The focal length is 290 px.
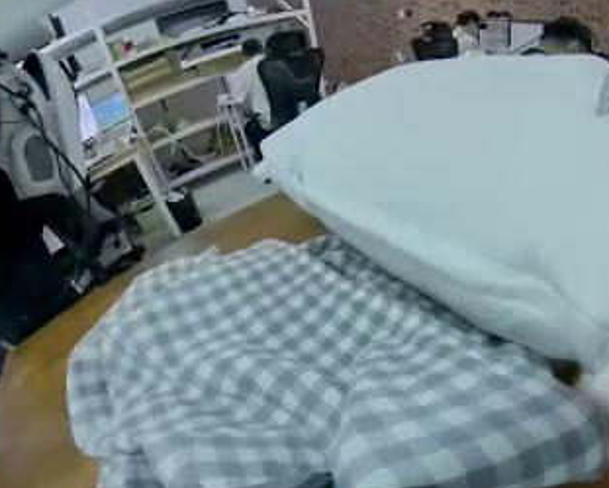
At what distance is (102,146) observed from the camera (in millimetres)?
1816

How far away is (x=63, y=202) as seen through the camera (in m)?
1.24

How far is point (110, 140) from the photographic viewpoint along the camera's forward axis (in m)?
1.81

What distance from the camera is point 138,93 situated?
230.3cm

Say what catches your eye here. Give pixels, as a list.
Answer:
- pillowcase (326, 398)

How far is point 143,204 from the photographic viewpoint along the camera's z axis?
2.17 m
